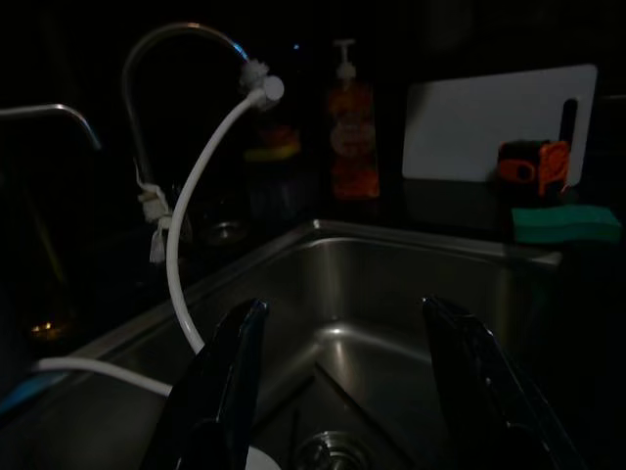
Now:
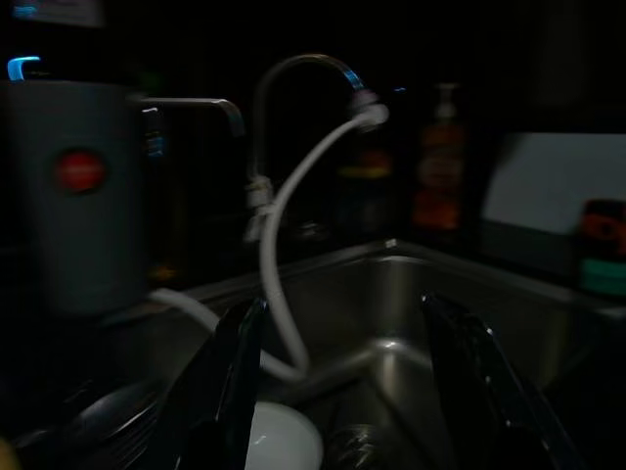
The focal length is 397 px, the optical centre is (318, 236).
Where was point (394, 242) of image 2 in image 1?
[318, 224]
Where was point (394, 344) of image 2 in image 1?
[339, 329]
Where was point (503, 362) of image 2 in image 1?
on the gripper
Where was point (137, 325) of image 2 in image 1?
[25, 413]
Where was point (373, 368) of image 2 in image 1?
[322, 362]
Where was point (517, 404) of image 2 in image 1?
on the gripper
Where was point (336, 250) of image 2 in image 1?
[259, 247]
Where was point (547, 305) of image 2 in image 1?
[485, 263]
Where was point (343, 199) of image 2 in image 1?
[255, 187]
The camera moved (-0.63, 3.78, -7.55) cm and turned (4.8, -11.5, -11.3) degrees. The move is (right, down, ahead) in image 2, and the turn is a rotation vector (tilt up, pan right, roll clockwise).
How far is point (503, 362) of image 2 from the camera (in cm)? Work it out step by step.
In image 1: it moves with the camera, so can't triangulate
Depth ≈ 7.6 cm
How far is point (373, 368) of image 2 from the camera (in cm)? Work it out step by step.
In image 1: (322, 362)
Lens distortion: small
With the camera's turn undone = (322, 362) rotated by (-4.8, 11.5, 11.3) degrees = (374, 408)
Shift in y = 408 − 368 = 40 px
Pixels from centre = 408 − 236 = 172 px
Depth = (focal length × move down − pixels from centre × move ahead) ÷ shift = (397 × 3.78 − 172 × (-7.55)) ÷ 40 = (1500.66 − (-1298.6)) ÷ 40 = 2799.26 ÷ 40 = 70.0 cm
